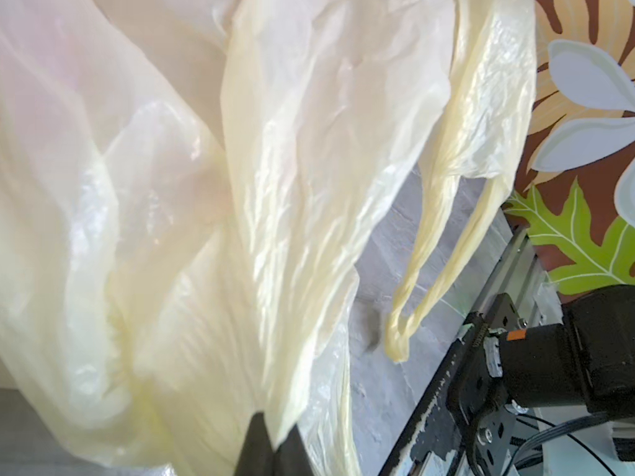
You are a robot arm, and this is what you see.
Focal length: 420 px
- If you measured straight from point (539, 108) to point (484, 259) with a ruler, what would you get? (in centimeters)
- roughly 24.4 cm
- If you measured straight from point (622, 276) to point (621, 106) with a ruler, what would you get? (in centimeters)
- roughly 21.4 cm
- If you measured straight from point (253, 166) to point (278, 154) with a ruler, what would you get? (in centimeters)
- roughly 0.7 cm
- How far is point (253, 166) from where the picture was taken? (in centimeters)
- The depth is 8.6 cm.
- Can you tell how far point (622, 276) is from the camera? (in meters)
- I'd estimate 0.626 m.
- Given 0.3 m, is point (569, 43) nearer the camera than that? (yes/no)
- no
